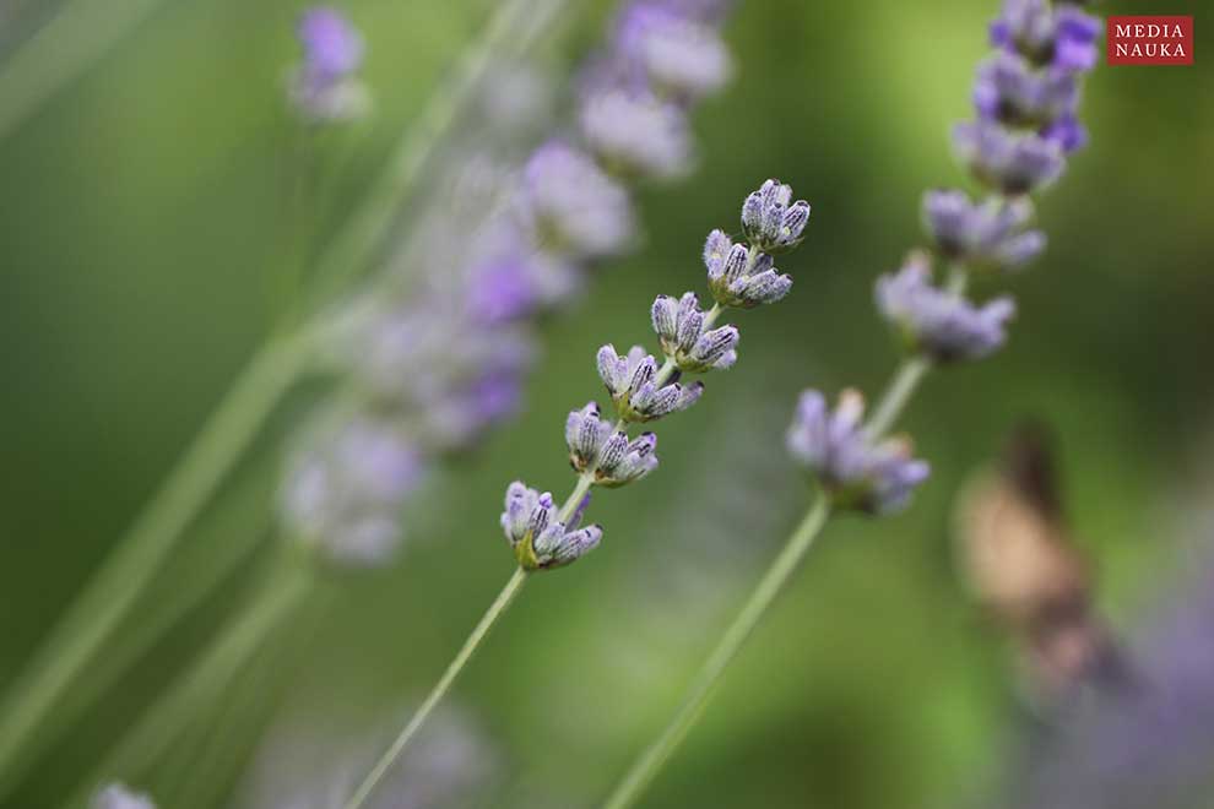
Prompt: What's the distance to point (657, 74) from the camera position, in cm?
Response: around 29.6 centimetres

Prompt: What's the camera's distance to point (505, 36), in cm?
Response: around 30.7 centimetres

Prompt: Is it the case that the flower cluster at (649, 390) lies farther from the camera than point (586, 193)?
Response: no

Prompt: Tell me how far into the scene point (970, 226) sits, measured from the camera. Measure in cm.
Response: around 25.3 centimetres

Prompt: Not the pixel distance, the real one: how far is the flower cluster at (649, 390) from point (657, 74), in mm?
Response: around 97 millimetres

